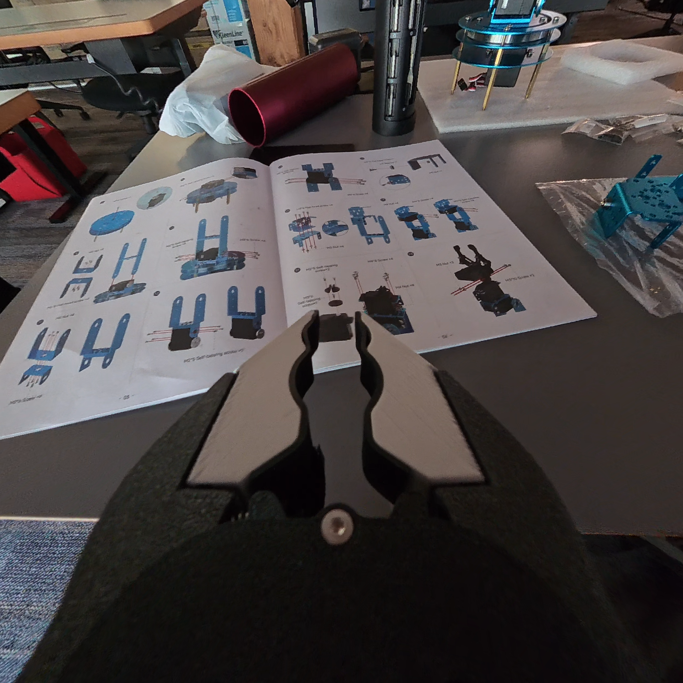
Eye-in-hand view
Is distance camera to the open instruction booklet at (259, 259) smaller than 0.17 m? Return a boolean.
False
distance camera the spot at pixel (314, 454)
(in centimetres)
15.9 cm
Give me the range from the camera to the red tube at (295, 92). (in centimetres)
36.2 cm
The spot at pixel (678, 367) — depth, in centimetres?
17.2 cm
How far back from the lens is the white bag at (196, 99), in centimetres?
34.2 cm
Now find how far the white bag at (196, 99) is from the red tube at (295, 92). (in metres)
0.119 m
